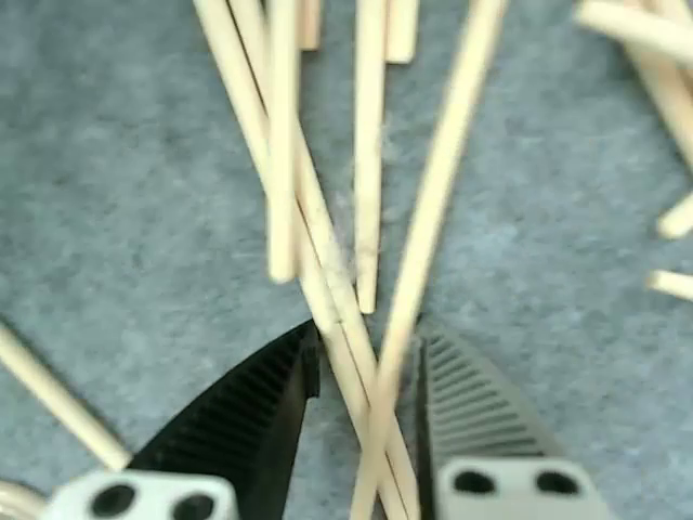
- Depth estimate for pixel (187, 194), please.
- 0.136 metres
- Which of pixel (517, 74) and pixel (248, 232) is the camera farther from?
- pixel (248, 232)
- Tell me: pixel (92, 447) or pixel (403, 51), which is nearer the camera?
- pixel (403, 51)
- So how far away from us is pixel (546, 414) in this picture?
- 0.154 metres
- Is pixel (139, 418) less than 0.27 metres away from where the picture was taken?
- yes
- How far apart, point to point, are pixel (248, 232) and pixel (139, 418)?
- 0.081 metres
